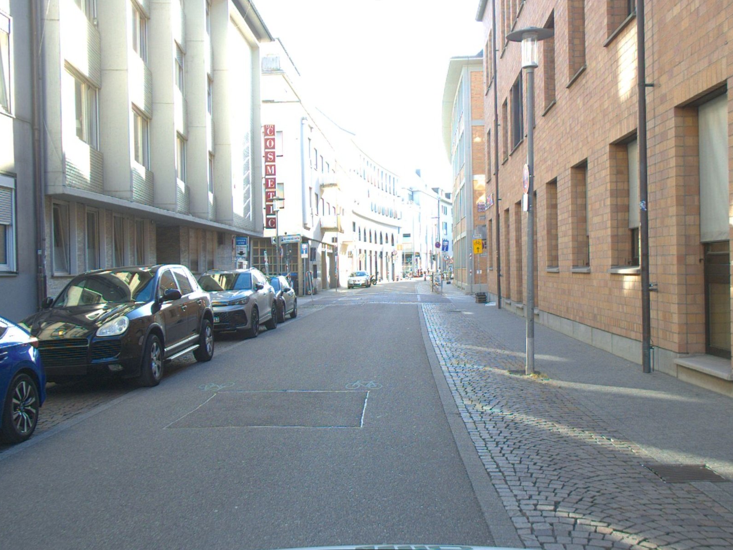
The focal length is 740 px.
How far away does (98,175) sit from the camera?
17.3 metres

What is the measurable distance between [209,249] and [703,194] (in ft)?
67.4

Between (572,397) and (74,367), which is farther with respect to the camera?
(74,367)

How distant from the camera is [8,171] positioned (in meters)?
13.0

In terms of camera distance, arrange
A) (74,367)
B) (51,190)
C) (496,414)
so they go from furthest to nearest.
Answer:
(51,190)
(74,367)
(496,414)

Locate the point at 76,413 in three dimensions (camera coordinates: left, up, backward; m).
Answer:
(3.46, -1.57, -8.86)

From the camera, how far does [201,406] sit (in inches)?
346

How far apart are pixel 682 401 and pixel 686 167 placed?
318 centimetres

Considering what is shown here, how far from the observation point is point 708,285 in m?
9.82

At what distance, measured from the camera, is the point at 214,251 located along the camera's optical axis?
28.5m

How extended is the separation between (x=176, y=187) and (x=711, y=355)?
629 inches

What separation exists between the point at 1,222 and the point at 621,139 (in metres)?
10.7

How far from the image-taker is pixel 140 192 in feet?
63.7

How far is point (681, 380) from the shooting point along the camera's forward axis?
9.59 meters

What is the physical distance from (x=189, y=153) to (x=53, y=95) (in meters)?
10.7

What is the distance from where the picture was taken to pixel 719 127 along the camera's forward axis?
30.5ft

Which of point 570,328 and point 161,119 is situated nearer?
point 570,328

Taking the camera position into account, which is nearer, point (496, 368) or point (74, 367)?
point (74, 367)

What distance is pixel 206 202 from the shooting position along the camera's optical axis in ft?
82.4

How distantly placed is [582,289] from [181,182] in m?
13.1

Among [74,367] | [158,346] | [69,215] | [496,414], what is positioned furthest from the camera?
[69,215]

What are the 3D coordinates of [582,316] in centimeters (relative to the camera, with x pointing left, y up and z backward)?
(-444, -81, -1513)

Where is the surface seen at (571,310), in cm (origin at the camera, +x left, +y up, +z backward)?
(-451, -76, -1626)
